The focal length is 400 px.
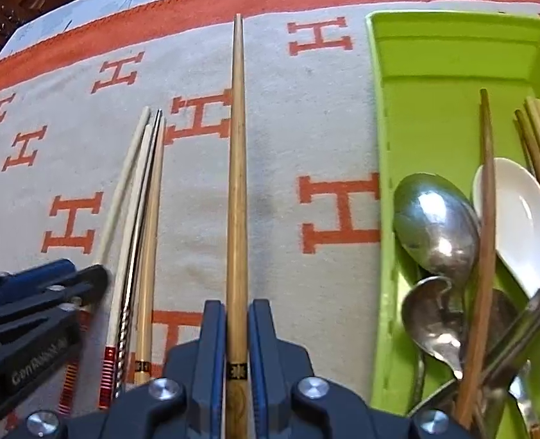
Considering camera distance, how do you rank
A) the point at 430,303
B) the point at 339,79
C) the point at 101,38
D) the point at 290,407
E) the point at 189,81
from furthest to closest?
1. the point at 101,38
2. the point at 189,81
3. the point at 339,79
4. the point at 430,303
5. the point at 290,407

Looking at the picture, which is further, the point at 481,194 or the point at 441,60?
the point at 441,60

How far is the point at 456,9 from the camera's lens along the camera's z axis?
0.252m

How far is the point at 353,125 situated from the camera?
8.71 inches

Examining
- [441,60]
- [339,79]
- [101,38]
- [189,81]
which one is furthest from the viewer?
[101,38]

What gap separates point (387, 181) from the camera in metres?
0.146

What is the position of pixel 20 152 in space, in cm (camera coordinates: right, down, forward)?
(-22.2, -5.9, 29.5)

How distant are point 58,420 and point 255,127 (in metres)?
0.203

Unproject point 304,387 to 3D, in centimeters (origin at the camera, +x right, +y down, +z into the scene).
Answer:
(0.8, 3.8, 8.2)

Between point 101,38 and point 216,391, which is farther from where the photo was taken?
point 101,38

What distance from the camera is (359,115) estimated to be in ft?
0.735

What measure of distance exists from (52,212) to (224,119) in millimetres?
139

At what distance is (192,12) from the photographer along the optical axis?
0.327 meters

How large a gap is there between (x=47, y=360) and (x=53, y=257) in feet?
0.446

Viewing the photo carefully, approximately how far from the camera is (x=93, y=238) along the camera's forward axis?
0.747 feet

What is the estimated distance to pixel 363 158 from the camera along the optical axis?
20.9 cm

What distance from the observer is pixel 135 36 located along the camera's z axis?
0.333 metres

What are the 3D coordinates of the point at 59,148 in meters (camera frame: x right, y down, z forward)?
(-0.168, -0.057, 0.279)

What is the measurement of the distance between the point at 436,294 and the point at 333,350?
2.13 inches

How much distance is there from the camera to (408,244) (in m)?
0.167

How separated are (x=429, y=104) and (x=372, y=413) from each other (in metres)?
0.190

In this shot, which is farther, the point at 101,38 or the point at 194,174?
the point at 101,38

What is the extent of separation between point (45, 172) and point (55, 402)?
0.584ft
